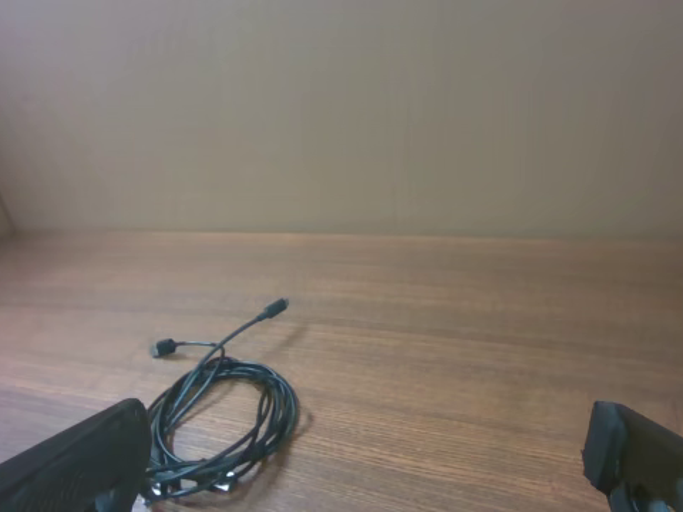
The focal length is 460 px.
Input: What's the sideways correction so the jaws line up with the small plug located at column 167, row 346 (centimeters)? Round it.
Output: 21 cm to the left
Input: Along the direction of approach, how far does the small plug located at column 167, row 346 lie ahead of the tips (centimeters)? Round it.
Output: 31 cm
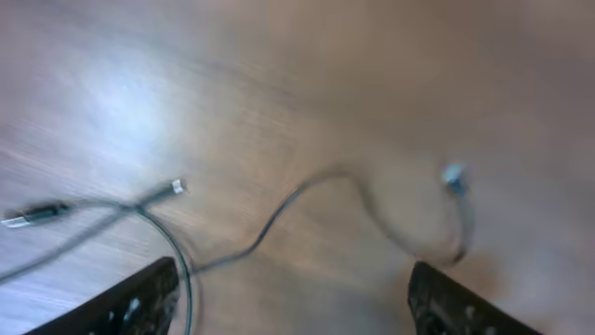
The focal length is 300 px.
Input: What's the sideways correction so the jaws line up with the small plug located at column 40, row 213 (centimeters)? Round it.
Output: 19 cm to the left
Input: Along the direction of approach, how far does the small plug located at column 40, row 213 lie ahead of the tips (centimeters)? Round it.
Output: 11 cm
